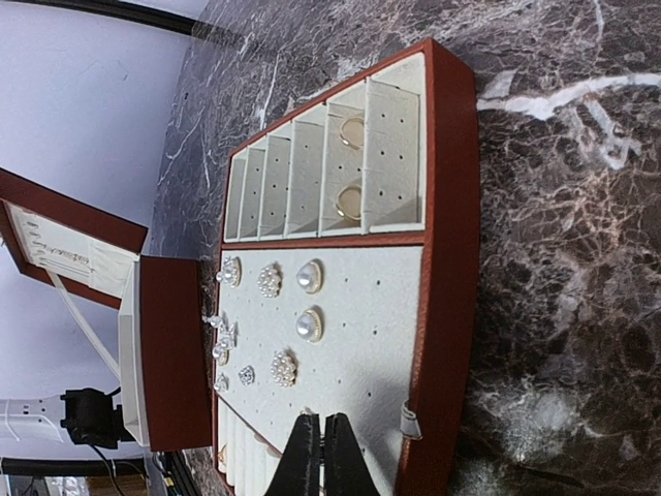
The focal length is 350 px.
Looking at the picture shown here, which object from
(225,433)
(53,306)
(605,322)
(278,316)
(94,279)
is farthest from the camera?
(53,306)

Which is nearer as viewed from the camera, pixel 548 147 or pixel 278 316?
pixel 548 147

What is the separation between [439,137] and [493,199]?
26 millimetres

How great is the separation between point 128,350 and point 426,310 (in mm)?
480

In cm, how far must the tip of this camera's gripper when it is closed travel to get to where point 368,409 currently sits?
1.5

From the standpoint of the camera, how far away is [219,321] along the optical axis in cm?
19.1

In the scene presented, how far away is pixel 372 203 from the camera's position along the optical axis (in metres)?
0.108

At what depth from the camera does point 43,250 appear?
0.345m

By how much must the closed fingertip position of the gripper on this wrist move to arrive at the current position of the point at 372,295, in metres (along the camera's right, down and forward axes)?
(0.014, -0.039, 0.006)

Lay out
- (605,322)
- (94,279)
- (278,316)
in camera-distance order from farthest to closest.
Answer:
(94,279)
(278,316)
(605,322)

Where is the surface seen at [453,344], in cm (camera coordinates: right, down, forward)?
(3.6, 2.6, 9.0)

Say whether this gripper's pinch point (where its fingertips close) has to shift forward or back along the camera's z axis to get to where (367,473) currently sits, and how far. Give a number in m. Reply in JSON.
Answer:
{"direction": "back", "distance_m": 0.030}

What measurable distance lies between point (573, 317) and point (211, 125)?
35.8cm

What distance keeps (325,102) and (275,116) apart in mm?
96

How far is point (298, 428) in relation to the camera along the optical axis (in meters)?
0.082

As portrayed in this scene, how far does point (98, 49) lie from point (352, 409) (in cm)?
80.4

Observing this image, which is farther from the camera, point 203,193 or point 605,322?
point 203,193

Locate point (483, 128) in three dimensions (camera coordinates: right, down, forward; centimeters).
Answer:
(5.1, -3.7, 9.8)

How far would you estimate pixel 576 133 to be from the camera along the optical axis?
0.240 ft

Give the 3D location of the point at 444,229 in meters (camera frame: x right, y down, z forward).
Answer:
(0.032, -0.005, 0.087)

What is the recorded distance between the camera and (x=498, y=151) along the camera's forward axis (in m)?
0.094

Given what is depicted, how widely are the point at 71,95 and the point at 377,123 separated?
0.724m

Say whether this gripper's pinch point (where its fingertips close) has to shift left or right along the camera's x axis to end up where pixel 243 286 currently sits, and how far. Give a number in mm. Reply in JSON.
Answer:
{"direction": "left", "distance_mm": 39}

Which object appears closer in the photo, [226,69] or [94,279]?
[226,69]

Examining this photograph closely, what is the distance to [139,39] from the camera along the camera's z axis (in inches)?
23.75

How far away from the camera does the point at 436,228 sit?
0.085 m

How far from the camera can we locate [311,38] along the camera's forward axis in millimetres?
192
